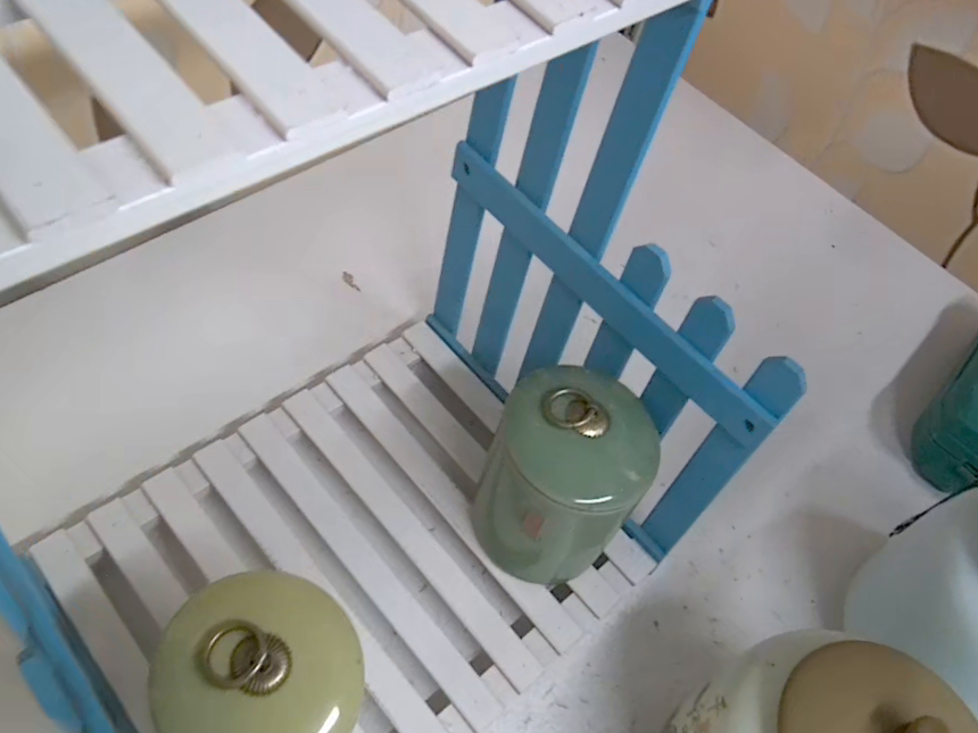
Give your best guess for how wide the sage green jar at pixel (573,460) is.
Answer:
approx. 7.3cm
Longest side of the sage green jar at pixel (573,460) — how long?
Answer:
approx. 10.7cm
